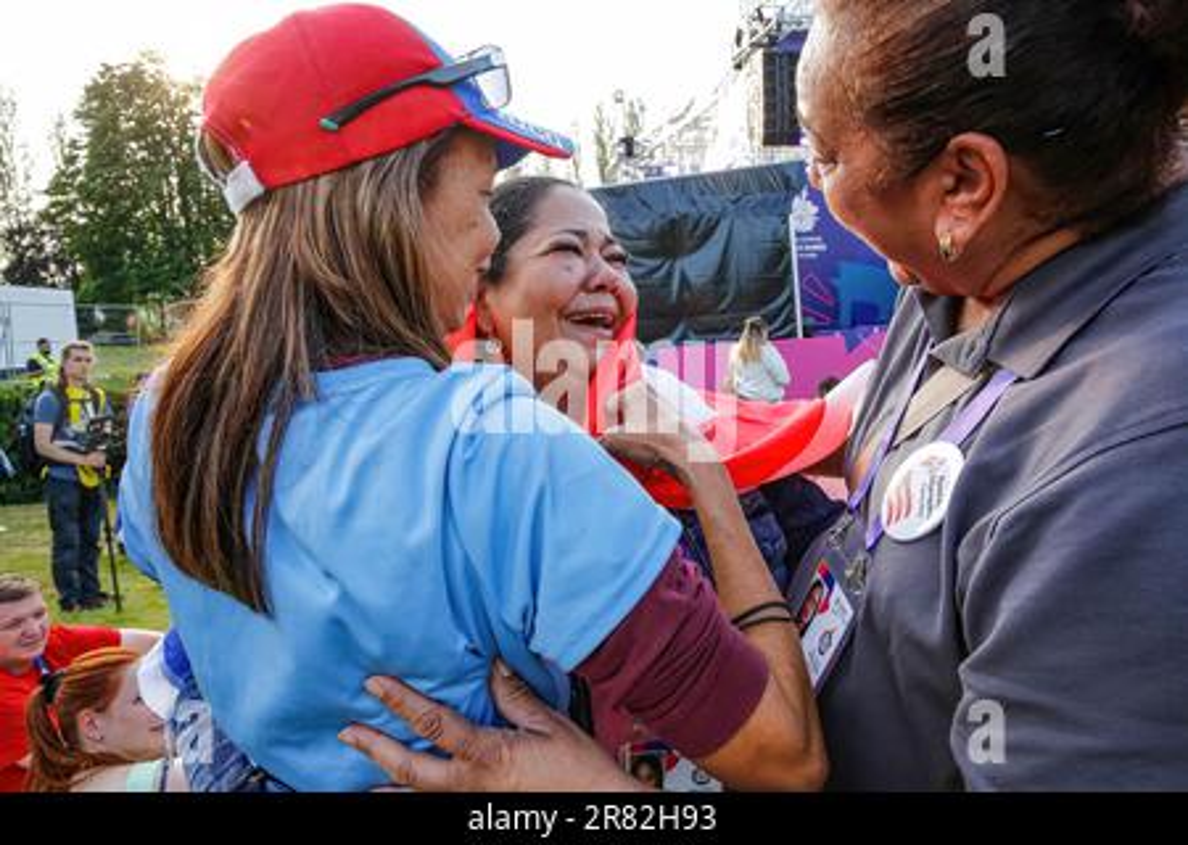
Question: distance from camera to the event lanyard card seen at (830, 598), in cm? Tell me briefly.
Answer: 97.7 centimetres from the camera.

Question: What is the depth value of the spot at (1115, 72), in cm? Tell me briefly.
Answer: About 78.7 centimetres from the camera.

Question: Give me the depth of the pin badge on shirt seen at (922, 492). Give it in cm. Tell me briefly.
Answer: 87.0 centimetres or so.

